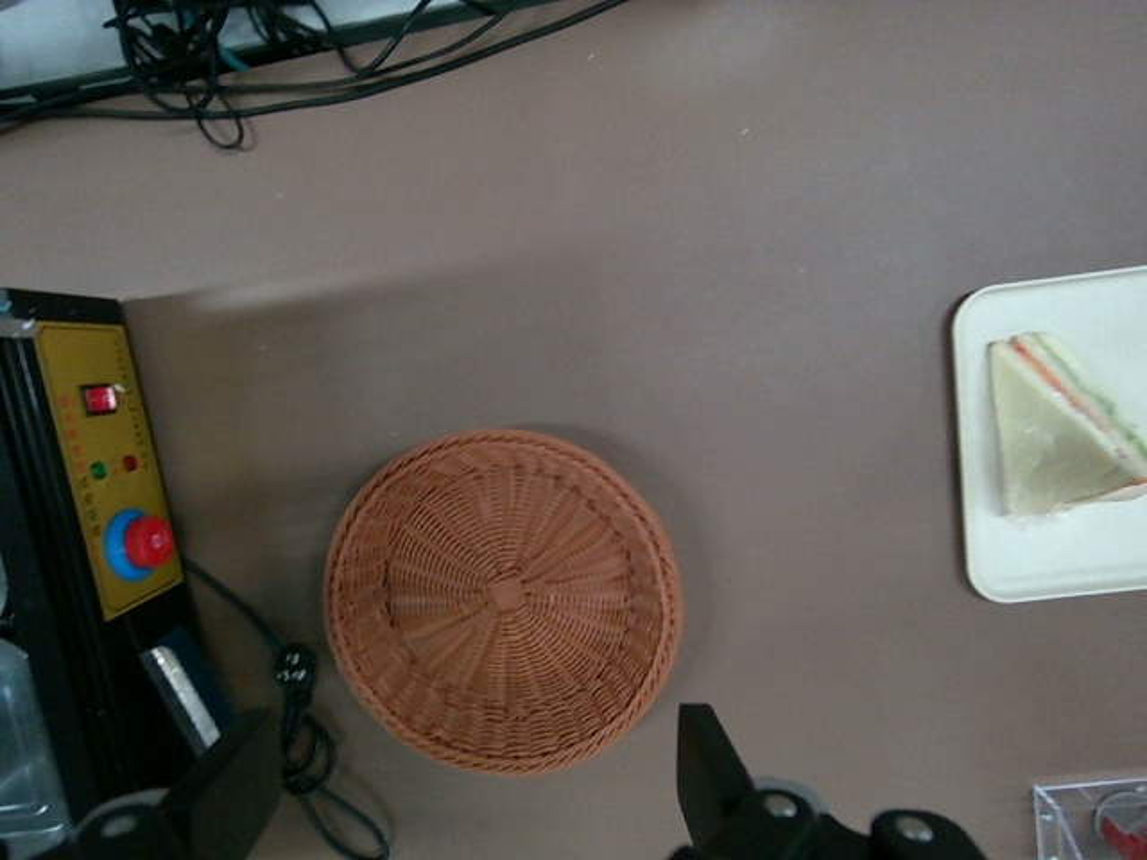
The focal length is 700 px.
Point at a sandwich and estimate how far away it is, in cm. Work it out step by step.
Pixel: (1058, 432)
Edges: (1060, 344), (1079, 504)
Size in pixels = √((1079 - 1060)² + (504 - 344)²) = 161 px
Real size ≈ 13.1 cm
Distance from the camera = focal length · real size / size in pixels = 700 · 13.1 / 161 = 57.0 cm
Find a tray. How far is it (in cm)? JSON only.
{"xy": [1004, 565], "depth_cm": 58.2}
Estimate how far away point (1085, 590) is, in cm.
58.0
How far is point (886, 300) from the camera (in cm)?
56.5
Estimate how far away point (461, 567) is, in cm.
60.2
